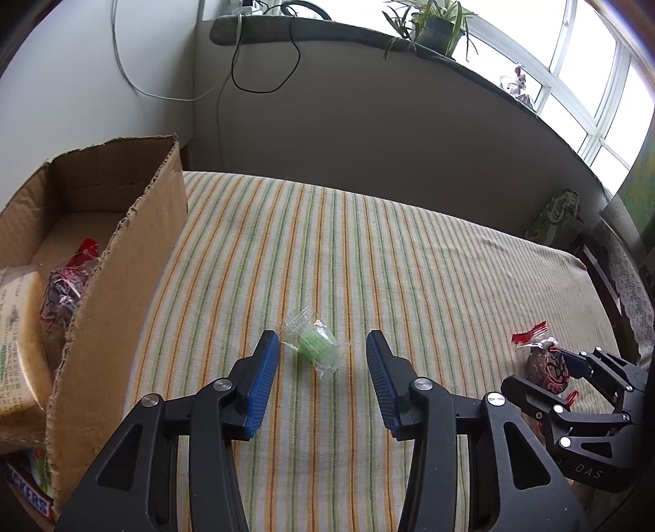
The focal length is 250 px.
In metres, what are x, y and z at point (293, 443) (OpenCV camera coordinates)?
(-0.014, 0.080, 0.097)

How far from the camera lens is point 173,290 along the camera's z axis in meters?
0.133

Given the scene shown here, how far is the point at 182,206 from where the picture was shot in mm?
153

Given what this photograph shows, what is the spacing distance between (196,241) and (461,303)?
0.198 meters

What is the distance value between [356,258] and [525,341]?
153mm

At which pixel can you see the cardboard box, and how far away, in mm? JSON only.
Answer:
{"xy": [119, 262], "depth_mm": 78}

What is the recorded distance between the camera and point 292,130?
0.514 metres

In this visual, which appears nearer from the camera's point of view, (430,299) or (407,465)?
(407,465)

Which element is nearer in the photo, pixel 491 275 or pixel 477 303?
pixel 477 303

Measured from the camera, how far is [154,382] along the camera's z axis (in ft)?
0.322

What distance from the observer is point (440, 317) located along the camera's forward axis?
15.8cm

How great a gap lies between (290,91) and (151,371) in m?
0.561

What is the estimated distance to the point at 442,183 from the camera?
1.983ft

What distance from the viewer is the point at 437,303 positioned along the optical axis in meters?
0.165

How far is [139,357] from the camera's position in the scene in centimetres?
10.3

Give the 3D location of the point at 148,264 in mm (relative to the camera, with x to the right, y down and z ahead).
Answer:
(-93, -4, 112)

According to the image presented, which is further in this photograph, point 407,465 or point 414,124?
point 414,124

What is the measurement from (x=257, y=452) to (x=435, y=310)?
0.461 feet
